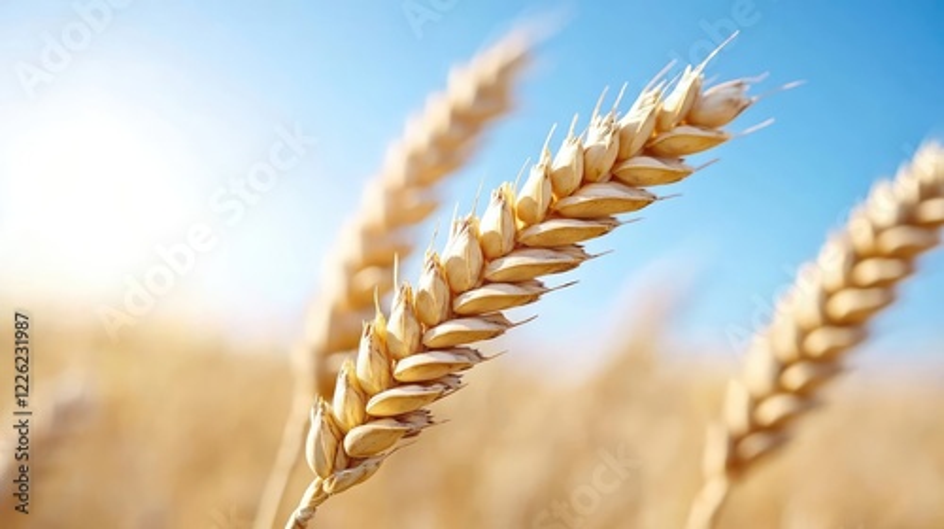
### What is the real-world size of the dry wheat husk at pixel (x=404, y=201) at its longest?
8.5 centimetres

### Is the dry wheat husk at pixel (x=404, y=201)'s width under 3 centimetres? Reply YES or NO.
YES

